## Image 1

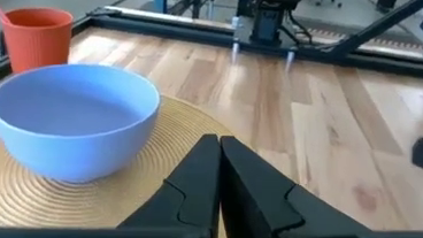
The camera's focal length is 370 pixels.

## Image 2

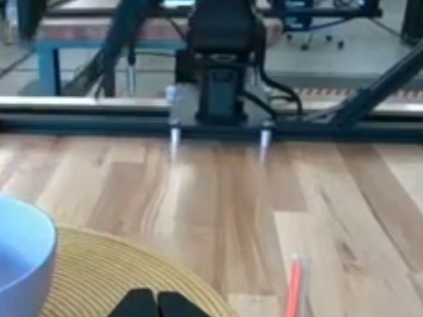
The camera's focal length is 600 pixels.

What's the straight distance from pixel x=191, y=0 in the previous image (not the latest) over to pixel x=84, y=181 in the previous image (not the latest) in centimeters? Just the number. 208.9
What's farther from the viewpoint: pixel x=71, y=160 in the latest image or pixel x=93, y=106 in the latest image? pixel x=93, y=106 in the latest image
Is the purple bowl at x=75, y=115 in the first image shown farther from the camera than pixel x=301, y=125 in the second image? no
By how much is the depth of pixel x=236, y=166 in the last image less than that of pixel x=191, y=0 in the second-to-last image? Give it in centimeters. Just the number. 160.0
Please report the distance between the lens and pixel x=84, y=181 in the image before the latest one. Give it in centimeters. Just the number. 34.6
